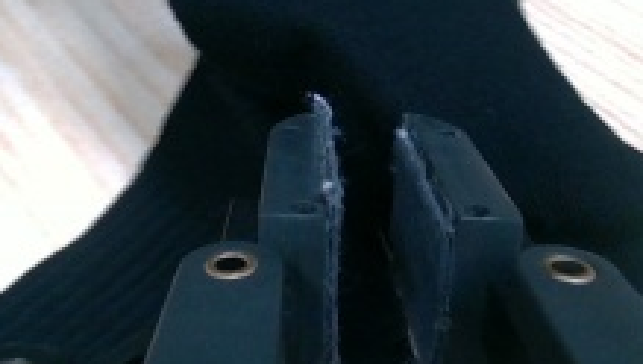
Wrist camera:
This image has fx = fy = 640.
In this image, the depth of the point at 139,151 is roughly 0.14 metres.
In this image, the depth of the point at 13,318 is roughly 0.10 metres.
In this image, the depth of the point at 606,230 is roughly 0.12 metres.
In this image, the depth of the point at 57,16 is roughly 0.16 metres.
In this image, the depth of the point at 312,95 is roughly 0.13 metres.
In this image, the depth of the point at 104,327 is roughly 0.10 metres.
